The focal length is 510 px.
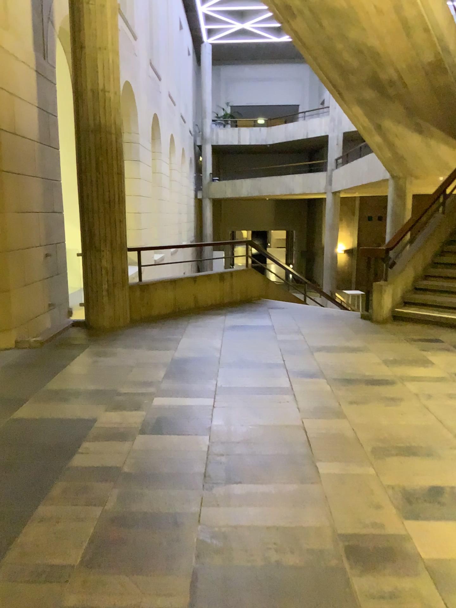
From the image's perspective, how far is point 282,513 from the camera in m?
2.31

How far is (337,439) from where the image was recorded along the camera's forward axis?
3.05 metres

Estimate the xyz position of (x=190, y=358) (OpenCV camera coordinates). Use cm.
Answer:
(-35, 58, 474)

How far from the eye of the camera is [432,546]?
2.09 m

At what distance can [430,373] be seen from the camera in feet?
14.1

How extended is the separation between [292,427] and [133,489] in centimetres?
114

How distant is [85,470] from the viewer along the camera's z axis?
2.68 meters

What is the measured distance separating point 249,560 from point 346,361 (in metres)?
2.83

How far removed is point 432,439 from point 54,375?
2.94m

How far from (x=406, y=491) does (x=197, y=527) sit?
1.05m

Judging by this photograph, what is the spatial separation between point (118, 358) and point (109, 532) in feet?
8.71

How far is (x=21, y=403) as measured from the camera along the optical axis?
3.61 metres

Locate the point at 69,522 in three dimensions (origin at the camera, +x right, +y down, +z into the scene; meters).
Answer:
(-0.70, 0.99, 2.23)

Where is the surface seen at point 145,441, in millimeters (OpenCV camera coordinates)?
(-489, 861, 3012)

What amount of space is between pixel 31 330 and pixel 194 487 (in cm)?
308

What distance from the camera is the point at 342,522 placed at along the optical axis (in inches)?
87.9

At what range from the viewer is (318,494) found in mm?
2461

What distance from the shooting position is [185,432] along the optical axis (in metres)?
3.15
